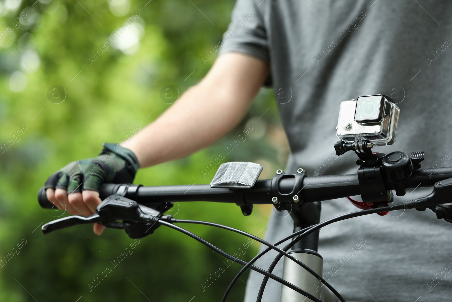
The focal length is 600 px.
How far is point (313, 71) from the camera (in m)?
1.037
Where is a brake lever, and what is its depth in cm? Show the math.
Pixel: (114, 213)
Edge pixels: (42, 226), (169, 216)
Size in pixels = √((169 − 42)² + (226 − 216)²) = 127 px
True size ≈ 16.5 cm
Distance = focal length × true size / size in pixels = 600 × 16.5 / 127 = 78.0 cm
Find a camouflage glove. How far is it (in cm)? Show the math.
Pixel: (97, 170)
Edge pixels: (45, 185), (137, 160)
Size in pixels = √((137 − 45)² + (185 − 160)²) = 95 px
True size ≈ 13.4 cm
Distance = focal length × true size / size in pixels = 600 × 13.4 / 95 = 84.6 cm
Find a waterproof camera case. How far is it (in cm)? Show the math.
Pixel: (368, 120)
Edge pixels: (338, 122), (398, 117)
Size in pixels = √((398 − 338)² + (122 − 117)²) = 60 px
True size ≈ 6.4 cm
Distance = focal length × true size / size in pixels = 600 × 6.4 / 60 = 64.0 cm
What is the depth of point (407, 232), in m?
0.840
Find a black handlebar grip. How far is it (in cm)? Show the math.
Pixel: (102, 193)
Edge pixels: (37, 199), (119, 187)
Size in pixels = √((119 − 37)² + (199 − 187)²) = 83 px
True size ≈ 11.4 cm
Distance = focal length × true size / size in pixels = 600 × 11.4 / 83 = 82.4 cm
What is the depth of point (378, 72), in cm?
94.1
